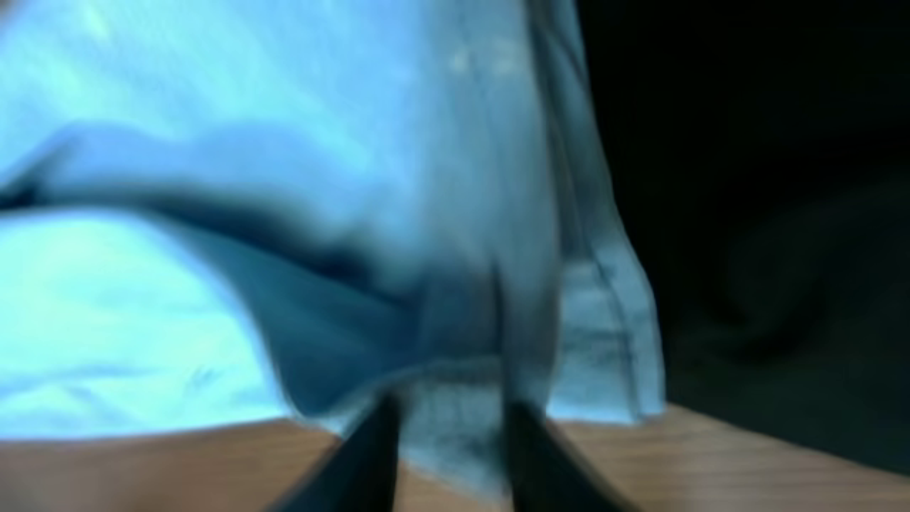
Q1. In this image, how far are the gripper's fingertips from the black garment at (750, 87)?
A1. approx. 8.9 centimetres

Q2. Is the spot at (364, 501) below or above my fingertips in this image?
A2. below

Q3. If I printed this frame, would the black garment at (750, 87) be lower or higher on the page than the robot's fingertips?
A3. higher

